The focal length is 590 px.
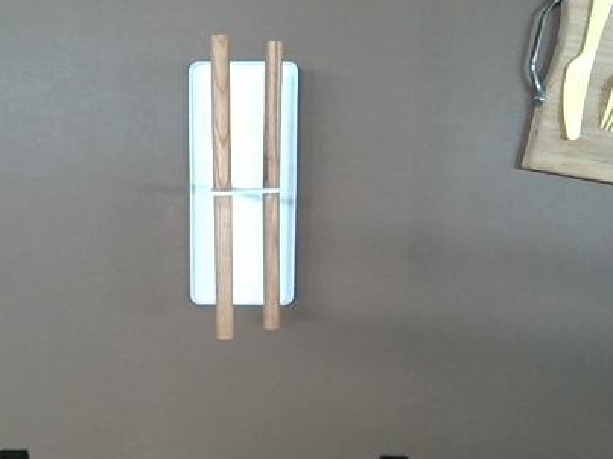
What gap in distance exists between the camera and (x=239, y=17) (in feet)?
1.902

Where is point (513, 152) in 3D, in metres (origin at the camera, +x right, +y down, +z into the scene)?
(0.205, -0.076, 0.621)

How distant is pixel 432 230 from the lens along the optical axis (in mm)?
621

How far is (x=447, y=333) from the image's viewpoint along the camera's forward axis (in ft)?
2.080

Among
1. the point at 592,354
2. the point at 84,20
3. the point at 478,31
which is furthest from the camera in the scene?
the point at 592,354

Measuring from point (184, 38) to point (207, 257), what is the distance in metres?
0.215

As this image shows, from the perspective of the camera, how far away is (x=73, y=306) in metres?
0.590

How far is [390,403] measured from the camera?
63.5 centimetres

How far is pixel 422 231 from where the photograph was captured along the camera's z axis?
0.620m

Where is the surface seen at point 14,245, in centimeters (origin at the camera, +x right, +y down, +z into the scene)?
(-30.0, 1.6, 57.7)

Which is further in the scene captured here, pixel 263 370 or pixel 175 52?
pixel 263 370

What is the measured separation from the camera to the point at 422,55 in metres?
0.602

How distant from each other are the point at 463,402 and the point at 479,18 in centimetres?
39.1

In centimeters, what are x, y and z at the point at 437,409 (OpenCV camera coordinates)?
(14.0, 19.5, 64.1)

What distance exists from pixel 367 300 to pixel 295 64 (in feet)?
0.815

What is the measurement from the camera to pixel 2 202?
1.876 ft

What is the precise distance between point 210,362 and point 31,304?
0.649ft

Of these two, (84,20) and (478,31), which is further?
(478,31)

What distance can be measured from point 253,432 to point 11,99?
16.74 inches

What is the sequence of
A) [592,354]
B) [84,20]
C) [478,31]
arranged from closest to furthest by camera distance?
[84,20] < [478,31] < [592,354]

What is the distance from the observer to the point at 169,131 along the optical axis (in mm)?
583

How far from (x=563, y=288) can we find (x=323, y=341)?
0.840 ft
